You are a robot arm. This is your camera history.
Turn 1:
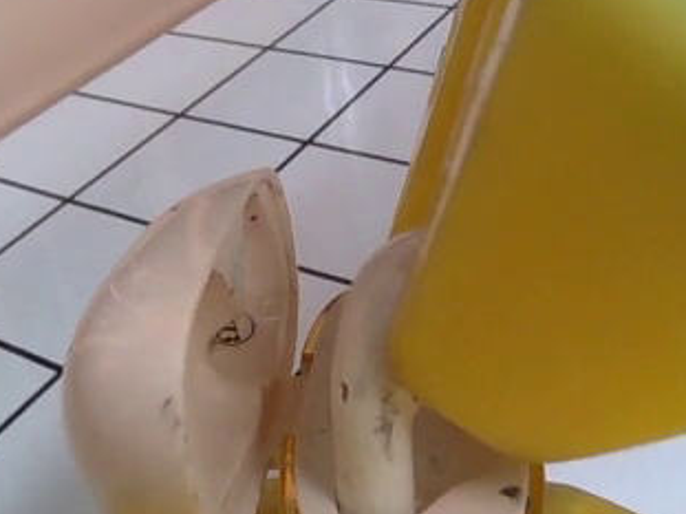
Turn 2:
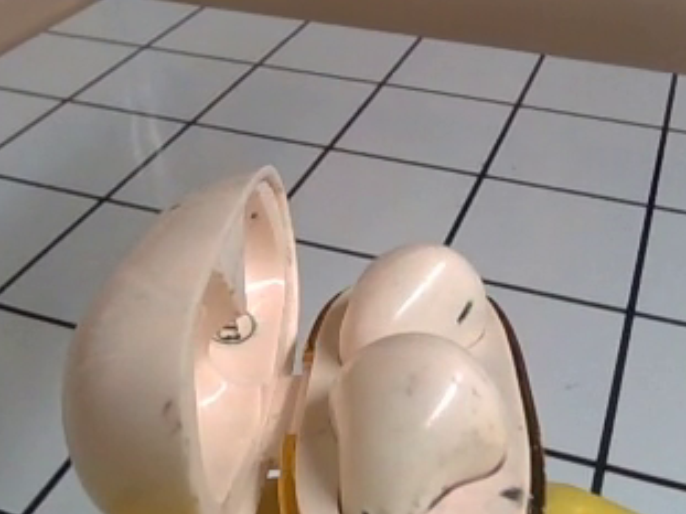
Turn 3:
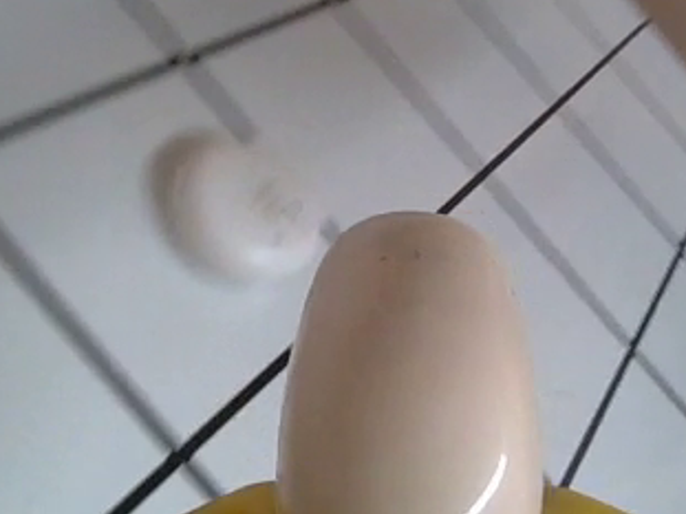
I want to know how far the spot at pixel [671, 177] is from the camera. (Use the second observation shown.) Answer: Relative to the camera, the spot at pixel [671, 177] sits at a depth of 51.7 centimetres.
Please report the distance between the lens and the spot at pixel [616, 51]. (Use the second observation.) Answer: The depth of the spot at pixel [616, 51] is 70.5 centimetres.
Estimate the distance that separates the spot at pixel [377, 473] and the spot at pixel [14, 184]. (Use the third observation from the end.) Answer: The estimated distance from the spot at pixel [14, 184] to the spot at pixel [377, 473] is 50.5 centimetres.
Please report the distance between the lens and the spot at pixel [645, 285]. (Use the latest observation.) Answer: The spot at pixel [645, 285] lies at roughly 40.9 centimetres from the camera.
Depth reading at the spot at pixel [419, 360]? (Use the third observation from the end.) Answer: The estimated depth of the spot at pixel [419, 360] from the camera is 6.3 centimetres.
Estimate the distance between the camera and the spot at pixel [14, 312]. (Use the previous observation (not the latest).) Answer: The image puts the spot at pixel [14, 312] at a depth of 43.4 centimetres.
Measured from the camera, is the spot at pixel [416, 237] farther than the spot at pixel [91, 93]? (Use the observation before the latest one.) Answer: no
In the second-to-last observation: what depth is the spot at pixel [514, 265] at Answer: The estimated depth of the spot at pixel [514, 265] from the camera is 45.1 centimetres.
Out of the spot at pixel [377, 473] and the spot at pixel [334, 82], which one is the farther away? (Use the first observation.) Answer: Given the spot at pixel [377, 473] and the spot at pixel [334, 82], the farther one from the lens is the spot at pixel [334, 82].
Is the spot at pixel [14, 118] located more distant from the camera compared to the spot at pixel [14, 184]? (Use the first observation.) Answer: yes
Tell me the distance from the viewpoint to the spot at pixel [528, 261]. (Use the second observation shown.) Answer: Along the camera's viewing axis, the spot at pixel [528, 261] is 45.4 centimetres out.
